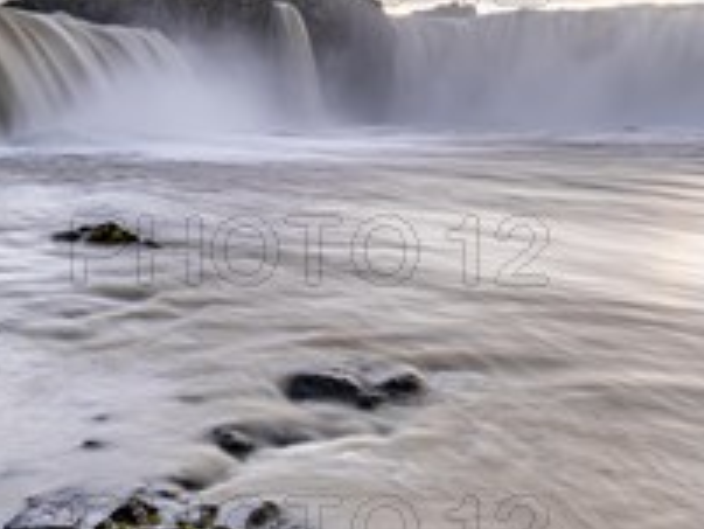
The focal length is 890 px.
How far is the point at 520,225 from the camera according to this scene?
11.8 metres

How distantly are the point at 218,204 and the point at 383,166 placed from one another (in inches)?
365

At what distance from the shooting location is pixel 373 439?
4125 mm

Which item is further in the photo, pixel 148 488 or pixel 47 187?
pixel 47 187

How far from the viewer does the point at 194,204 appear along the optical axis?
45.5ft

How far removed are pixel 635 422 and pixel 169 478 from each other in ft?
7.30

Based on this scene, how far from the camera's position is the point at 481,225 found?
1184 cm

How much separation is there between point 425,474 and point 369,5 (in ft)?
192

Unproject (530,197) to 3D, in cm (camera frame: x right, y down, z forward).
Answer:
(317, -119, 1543)

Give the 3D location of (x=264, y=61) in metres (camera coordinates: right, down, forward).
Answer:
(-5.00, -12.09, 52.31)

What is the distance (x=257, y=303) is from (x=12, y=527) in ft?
12.4

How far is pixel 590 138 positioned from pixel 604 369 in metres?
34.1

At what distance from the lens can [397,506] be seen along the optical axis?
3.44 metres

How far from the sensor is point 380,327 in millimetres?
6133

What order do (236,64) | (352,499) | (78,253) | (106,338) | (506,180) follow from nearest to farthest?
1. (352,499)
2. (106,338)
3. (78,253)
4. (506,180)
5. (236,64)

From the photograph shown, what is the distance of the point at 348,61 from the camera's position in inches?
2314

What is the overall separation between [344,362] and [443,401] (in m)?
0.79

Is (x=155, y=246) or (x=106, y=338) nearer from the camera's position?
(x=106, y=338)

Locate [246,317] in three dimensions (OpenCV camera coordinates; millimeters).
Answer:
(-711, 346, 6402)

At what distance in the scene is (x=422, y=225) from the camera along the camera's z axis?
11908 mm

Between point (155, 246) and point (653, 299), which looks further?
point (155, 246)

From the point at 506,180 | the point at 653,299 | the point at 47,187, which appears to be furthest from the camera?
the point at 506,180

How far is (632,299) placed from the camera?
715 centimetres
